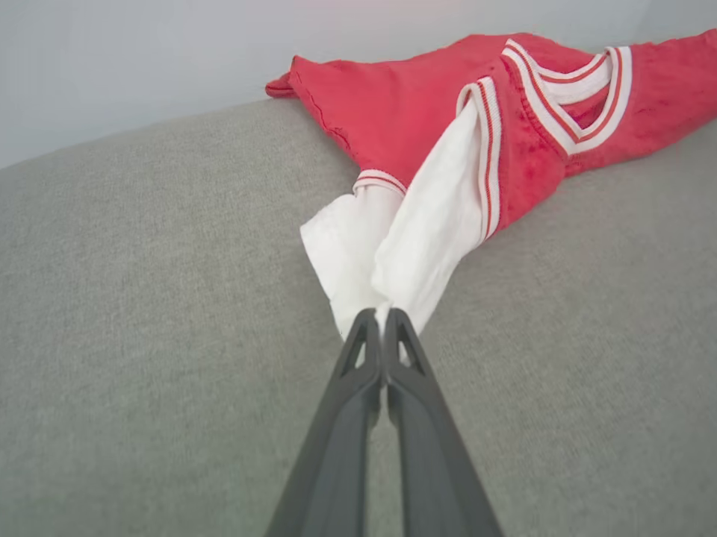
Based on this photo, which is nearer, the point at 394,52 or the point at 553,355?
the point at 553,355

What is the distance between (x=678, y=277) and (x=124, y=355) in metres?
0.33

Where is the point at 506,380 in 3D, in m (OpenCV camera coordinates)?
(0.077, 0.059, 0.187)

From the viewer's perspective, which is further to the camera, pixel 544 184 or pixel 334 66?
pixel 334 66

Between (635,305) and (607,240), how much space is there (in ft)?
0.15

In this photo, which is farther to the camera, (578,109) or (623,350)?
(578,109)

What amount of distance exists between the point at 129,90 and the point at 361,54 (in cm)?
28.9

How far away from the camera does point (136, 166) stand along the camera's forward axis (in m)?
0.31

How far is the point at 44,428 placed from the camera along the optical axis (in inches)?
7.55

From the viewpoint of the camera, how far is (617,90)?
0.809 feet

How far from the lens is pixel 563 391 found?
0.601 ft

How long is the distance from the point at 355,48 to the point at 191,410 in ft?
1.56

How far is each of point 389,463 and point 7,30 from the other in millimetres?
516

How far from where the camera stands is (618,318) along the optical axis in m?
0.20

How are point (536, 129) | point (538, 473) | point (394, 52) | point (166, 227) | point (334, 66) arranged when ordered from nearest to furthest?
point (538, 473) → point (536, 129) → point (166, 227) → point (334, 66) → point (394, 52)

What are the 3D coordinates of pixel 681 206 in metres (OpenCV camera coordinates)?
(0.230, -0.044, 0.238)

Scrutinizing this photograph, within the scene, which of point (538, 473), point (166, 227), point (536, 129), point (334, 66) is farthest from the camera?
point (334, 66)

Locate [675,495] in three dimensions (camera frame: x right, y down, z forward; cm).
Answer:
(15.2, 11.0, 16.1)

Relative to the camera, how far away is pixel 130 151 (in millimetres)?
320

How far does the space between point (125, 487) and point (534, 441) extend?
0.19m

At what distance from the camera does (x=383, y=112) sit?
11.33 inches

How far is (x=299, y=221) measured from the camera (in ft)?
0.82

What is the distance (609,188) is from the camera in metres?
0.25
